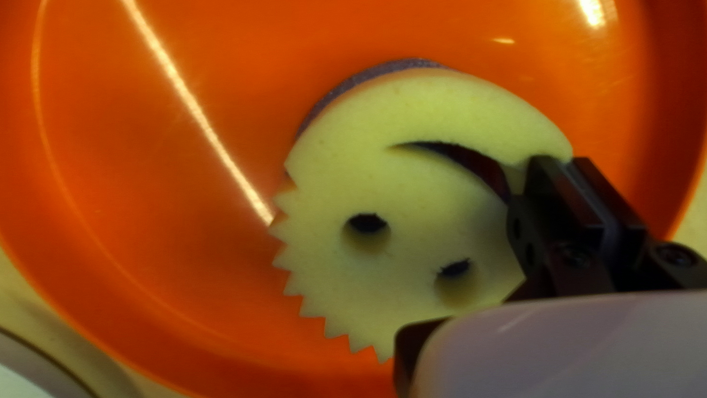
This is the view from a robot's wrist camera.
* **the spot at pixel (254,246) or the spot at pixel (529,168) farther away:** the spot at pixel (254,246)
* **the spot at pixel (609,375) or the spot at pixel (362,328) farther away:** the spot at pixel (362,328)
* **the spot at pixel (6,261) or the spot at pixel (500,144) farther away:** the spot at pixel (6,261)
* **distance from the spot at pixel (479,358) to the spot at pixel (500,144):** 8.7 centimeters
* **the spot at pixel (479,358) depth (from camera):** 7.1 centimeters
